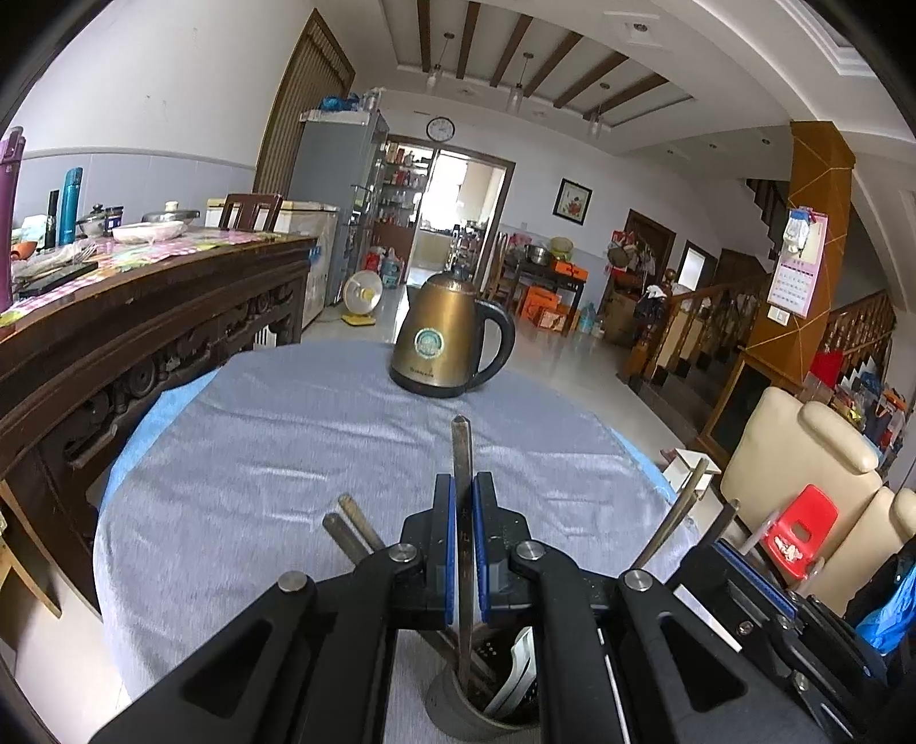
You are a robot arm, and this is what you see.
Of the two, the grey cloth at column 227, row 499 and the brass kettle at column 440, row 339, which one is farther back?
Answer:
brass kettle
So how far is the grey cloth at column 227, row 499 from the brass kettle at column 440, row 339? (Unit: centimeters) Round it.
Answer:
42
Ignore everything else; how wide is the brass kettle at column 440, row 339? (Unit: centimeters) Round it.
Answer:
20
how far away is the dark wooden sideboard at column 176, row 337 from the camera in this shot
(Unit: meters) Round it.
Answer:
0.41
